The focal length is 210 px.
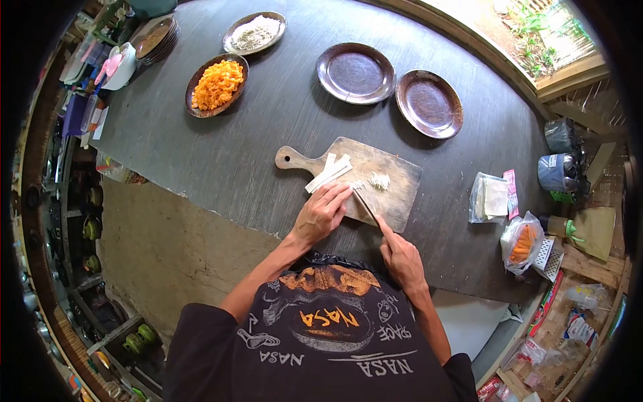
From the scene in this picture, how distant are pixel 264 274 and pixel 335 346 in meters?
0.237

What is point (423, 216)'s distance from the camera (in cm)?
46.0

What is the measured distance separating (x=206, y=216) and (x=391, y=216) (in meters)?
1.459

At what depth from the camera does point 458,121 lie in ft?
1.356

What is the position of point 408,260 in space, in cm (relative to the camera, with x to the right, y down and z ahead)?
(16.5, 10.2, 37.4)

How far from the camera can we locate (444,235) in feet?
1.523

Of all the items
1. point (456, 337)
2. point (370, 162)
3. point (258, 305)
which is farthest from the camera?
point (456, 337)

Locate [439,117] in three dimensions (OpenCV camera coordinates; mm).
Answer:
(291, -232, 426)

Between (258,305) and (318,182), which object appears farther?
(318,182)

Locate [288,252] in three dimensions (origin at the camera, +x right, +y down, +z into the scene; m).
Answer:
(-0.071, 0.086, 0.401)

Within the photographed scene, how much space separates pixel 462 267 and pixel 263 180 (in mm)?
578

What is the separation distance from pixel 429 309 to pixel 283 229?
0.369 meters

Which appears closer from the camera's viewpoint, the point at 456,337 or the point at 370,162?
the point at 370,162

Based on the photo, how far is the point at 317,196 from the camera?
400mm

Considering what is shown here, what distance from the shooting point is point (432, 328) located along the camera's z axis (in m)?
0.340

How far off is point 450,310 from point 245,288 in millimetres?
699

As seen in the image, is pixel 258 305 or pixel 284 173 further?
pixel 284 173

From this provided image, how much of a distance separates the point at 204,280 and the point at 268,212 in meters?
1.512

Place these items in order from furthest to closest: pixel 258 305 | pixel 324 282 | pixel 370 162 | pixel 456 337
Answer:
1. pixel 456 337
2. pixel 370 162
3. pixel 324 282
4. pixel 258 305

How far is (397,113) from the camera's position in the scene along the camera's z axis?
433 mm

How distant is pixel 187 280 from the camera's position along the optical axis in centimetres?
148.7

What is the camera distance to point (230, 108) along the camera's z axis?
0.424m

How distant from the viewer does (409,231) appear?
0.461 meters
